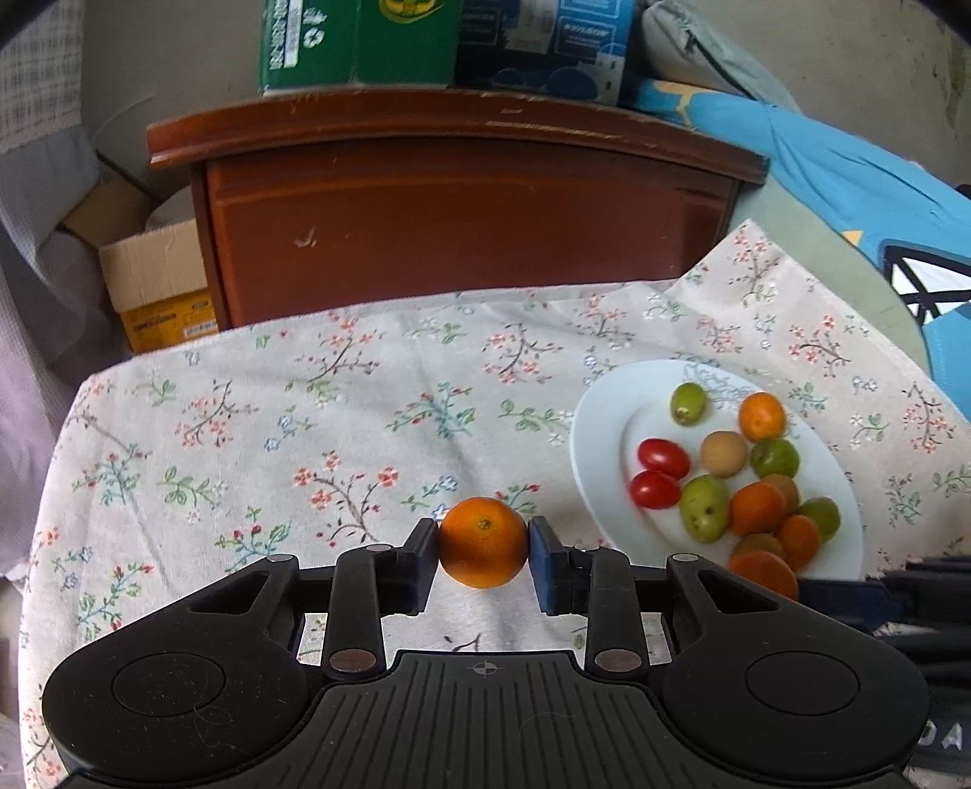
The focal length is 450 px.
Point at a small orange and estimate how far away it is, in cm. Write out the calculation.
Location: (484, 542)
Edges: (483, 497), (483, 589)
Span in the image = 589 − 497 = 92 px
Actual span ≈ 3.1 cm
Distance = focal length × actual span ÷ span in the image = 450 × 3.1 ÷ 92 = 15.2 cm
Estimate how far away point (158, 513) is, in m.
0.187
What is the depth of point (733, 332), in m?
0.370
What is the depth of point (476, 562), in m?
0.138
